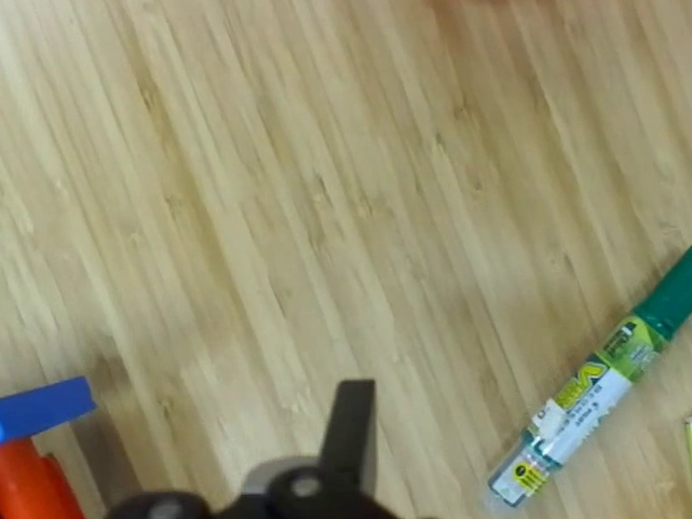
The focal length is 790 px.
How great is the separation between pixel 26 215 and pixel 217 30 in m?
0.123

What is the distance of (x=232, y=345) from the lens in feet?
1.182

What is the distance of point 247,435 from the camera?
359mm

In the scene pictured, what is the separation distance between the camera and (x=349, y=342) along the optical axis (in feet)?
1.135

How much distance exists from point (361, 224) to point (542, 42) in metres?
0.106

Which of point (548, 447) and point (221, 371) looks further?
point (221, 371)

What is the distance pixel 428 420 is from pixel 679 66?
17.9 centimetres

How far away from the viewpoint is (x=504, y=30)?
1.073ft

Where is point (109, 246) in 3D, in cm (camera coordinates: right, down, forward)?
(-10.5, -0.5, 37.5)

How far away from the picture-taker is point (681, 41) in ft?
1.012

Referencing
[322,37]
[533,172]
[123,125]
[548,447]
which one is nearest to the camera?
[548,447]

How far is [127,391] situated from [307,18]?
0.184 m

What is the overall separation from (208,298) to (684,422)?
0.693 feet

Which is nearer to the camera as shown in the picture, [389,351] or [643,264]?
[643,264]

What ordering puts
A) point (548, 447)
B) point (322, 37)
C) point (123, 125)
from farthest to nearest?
point (123, 125) → point (322, 37) → point (548, 447)

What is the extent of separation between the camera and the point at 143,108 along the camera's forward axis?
14.56 inches

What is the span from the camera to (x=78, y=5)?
1.237 feet

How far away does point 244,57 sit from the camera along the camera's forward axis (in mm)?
357

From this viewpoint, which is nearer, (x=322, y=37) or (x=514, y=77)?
(x=514, y=77)

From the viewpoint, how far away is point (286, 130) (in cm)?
35.2

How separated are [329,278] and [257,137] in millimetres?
69

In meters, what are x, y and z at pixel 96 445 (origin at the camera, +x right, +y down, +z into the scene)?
(-0.114, 0.086, 0.379)

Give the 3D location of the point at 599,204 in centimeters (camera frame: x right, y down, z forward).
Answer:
(10.4, -2.3, 31.7)
